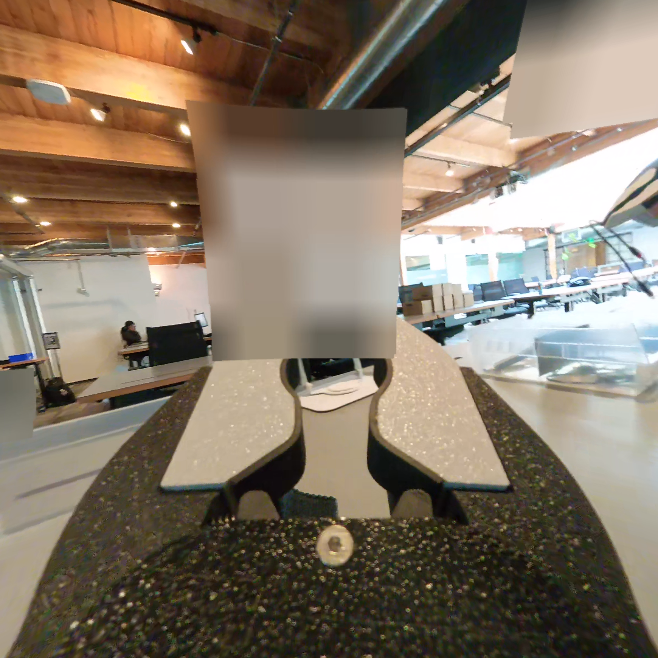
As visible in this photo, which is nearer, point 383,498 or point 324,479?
point 383,498

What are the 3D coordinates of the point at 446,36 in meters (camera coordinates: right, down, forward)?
(0.879, -2.144, 2.316)

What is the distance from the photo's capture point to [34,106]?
3413 mm

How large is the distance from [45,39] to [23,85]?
16.20 inches

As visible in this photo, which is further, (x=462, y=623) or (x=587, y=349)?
(x=587, y=349)

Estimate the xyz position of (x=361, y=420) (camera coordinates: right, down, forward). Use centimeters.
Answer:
(5.6, 15.3, 49.1)

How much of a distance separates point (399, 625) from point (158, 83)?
4.140m

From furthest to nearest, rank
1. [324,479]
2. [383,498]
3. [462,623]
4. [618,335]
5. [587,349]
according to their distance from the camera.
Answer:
[587,349] → [618,335] → [324,479] → [383,498] → [462,623]

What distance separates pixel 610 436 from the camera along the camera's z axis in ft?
1.083

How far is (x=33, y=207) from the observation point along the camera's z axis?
5207 millimetres

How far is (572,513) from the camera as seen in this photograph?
0.176 feet

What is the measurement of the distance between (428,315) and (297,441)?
9.045 ft

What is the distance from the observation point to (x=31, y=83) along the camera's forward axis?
102.01 inches

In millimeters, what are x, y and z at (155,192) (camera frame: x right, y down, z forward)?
(-2812, -2194, 5197)

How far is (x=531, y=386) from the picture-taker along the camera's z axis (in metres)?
0.525

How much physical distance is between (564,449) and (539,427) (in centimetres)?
5.4

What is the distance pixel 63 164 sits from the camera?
457.5 centimetres

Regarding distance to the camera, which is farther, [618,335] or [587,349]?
[587,349]

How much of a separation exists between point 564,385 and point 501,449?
57.9 cm

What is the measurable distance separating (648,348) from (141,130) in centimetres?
514.2

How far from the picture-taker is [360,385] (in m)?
0.680

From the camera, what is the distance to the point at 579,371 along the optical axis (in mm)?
489

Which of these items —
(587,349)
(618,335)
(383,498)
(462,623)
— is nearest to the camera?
(462,623)
